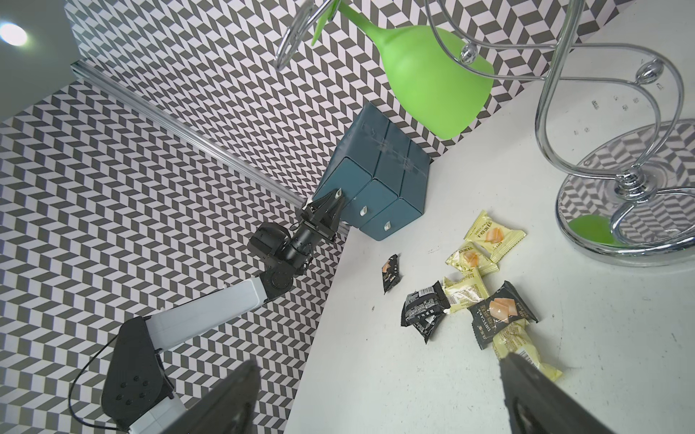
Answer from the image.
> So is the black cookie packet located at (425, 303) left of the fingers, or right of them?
To center on the black cookie packet located at (425, 303), the arm must translate right.
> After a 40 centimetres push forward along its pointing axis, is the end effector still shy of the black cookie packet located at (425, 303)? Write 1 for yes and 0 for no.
0
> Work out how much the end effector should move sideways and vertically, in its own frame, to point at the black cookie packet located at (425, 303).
The sideways and vertical offset from the gripper's axis to the black cookie packet located at (425, 303) is 9.3 centimetres to the right and 18.6 centimetres down.
